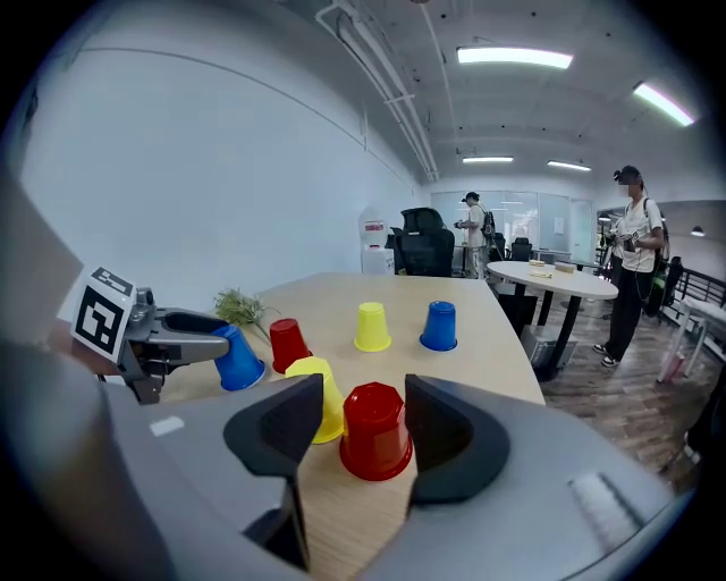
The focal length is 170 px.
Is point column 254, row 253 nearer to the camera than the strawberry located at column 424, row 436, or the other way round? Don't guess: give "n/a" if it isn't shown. n/a
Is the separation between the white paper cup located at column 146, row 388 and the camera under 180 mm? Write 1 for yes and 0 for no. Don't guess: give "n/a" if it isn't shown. n/a
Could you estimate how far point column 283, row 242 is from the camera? 1015 mm
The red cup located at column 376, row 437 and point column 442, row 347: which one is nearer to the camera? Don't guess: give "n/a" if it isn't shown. the red cup located at column 376, row 437
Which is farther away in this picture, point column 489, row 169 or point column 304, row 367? point column 489, row 169
